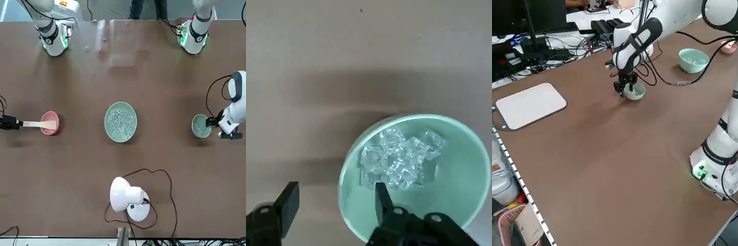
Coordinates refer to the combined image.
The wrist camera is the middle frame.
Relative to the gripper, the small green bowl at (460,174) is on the right.
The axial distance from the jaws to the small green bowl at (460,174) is 1.5 cm.
